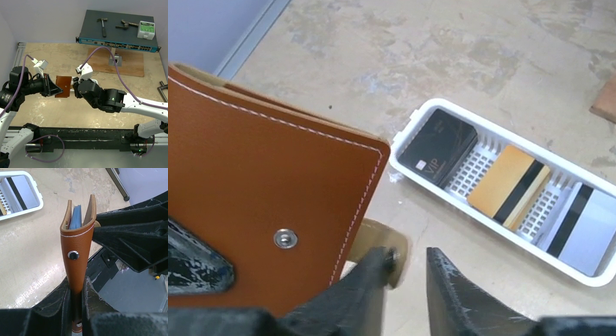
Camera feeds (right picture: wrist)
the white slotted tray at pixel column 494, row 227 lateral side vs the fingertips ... right
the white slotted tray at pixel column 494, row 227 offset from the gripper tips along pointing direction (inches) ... 6
